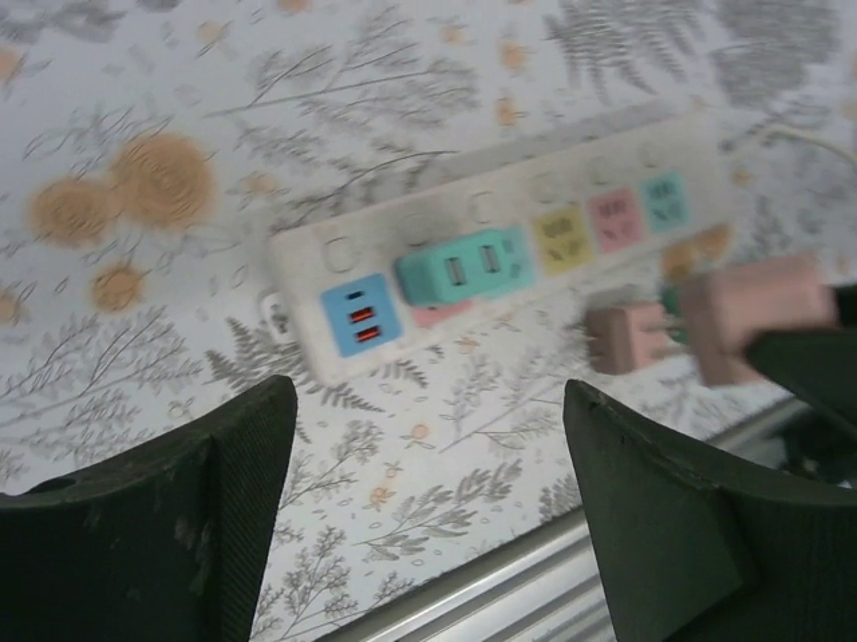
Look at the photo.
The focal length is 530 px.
are the fingers sitting to the left of the blue outlet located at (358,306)?
A) No
B) Yes
A)
Horizontally in the frame, is the hand to the right or left of the teal plug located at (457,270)?
A) left
B) right
A)
